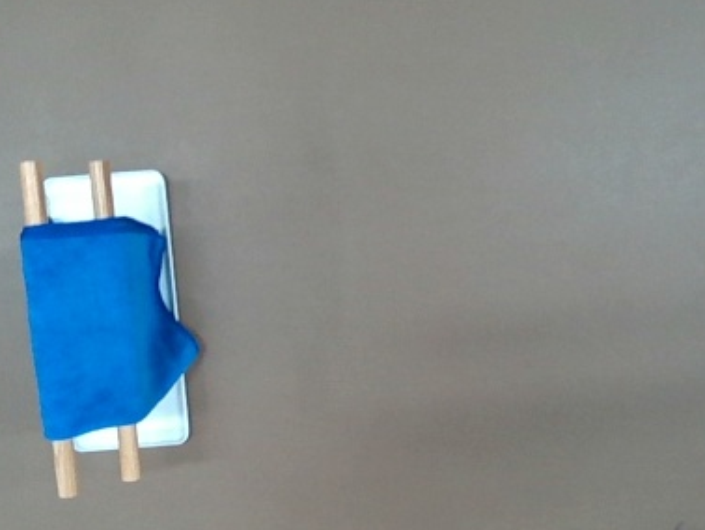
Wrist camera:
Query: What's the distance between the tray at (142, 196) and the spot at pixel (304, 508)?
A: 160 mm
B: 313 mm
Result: B: 313 mm
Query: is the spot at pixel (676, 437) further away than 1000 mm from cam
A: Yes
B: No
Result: B: No
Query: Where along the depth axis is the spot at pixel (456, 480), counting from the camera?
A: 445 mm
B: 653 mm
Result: B: 653 mm
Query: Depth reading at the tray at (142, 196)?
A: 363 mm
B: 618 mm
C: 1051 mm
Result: B: 618 mm
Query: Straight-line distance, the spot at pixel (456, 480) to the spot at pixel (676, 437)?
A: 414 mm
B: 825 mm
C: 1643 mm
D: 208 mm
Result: D: 208 mm
